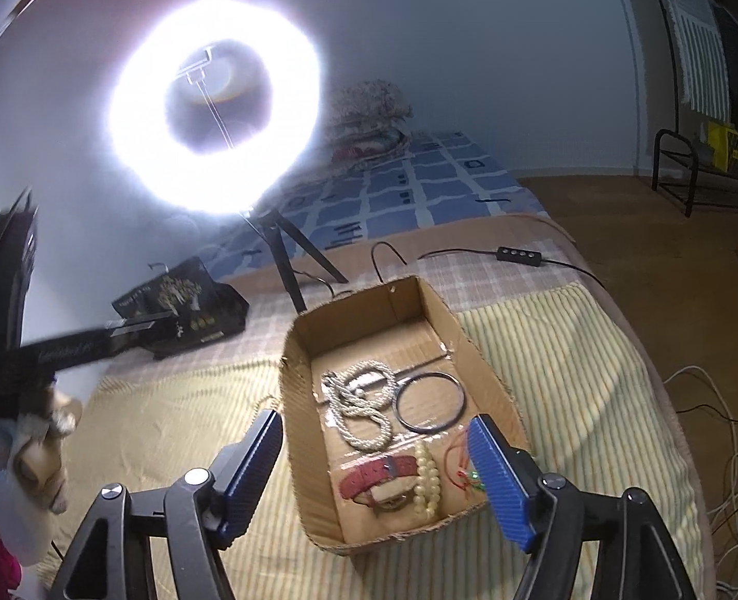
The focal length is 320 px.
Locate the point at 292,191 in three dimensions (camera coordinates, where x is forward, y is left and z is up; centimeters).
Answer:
(112.4, 28.5, 41.1)

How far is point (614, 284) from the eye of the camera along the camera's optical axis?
77.7 centimetres

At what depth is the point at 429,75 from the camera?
4.079 feet

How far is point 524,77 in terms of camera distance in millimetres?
1174

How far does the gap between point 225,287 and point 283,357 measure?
22.9 cm

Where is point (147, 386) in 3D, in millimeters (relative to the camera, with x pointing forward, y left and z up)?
(446, 391, -143)

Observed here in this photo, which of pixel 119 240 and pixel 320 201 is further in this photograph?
pixel 320 201

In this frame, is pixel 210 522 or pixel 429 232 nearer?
pixel 210 522

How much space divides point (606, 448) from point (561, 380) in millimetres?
87

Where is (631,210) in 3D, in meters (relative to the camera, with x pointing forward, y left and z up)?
(1.062, -1.212, 0.457)

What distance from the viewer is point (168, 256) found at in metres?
0.839

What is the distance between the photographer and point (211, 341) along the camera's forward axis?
50.2 cm

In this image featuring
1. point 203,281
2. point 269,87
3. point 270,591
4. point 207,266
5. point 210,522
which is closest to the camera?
point 210,522

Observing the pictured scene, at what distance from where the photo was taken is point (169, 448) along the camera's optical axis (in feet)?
1.110

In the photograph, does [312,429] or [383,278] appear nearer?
[312,429]

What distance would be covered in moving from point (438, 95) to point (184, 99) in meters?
1.382

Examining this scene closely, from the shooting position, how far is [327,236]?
72.0 centimetres

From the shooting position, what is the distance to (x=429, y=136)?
1347mm

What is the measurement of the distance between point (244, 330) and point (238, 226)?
665mm

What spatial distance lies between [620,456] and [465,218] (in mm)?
516

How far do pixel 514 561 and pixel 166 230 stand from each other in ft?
3.588

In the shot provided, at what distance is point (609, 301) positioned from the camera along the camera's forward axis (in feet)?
1.144

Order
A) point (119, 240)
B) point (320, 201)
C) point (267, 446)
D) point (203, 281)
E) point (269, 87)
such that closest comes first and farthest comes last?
point (267, 446) → point (269, 87) → point (203, 281) → point (119, 240) → point (320, 201)
